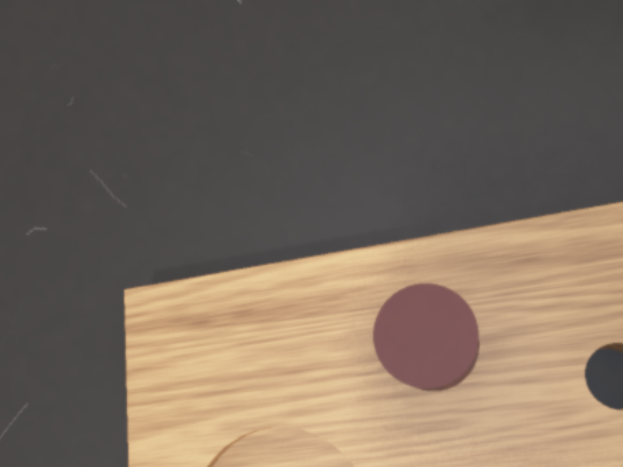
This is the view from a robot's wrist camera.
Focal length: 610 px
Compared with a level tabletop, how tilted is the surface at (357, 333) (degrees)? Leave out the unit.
0

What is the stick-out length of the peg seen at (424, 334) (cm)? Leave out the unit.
2.0

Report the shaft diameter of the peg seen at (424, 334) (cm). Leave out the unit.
2.3

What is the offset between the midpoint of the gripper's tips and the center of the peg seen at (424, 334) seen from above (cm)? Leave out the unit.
3.4

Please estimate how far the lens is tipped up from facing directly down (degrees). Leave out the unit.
23

